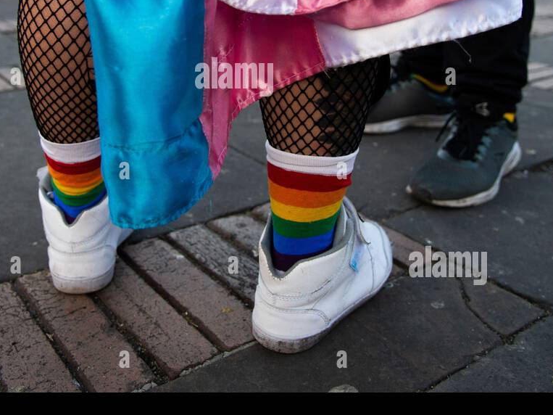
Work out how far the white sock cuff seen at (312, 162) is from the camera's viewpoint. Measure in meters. The camera is 0.912 m from the white sock cuff seen at (312, 162).
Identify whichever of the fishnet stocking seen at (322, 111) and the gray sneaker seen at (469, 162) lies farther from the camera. The gray sneaker is the more distant one.
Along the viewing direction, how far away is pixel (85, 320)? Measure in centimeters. The camera is 97.0 cm from pixel (85, 320).
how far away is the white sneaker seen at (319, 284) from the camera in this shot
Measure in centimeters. It's 93.1 cm away.
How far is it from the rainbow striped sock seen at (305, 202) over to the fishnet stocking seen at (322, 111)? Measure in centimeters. Best guess: 10.8 cm.
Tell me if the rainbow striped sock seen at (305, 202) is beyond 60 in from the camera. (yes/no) no
